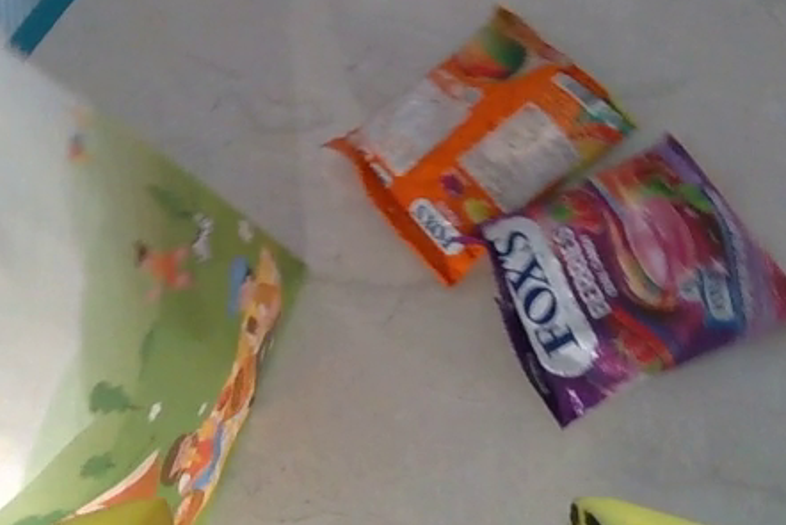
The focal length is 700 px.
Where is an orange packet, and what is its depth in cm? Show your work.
Pixel: (482, 136)
Endpoints: (386, 218), (570, 60)
Size in pixels = √((570 − 386)² + (218 − 60)²) = 243 px
Actual size ≈ 15.5 cm
Distance from the camera = focal length × actual size ÷ size in pixels = 700 × 15.5 ÷ 243 = 44.7 cm
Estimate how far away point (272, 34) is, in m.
0.57
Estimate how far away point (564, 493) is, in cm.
37.5
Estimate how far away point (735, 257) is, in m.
0.37
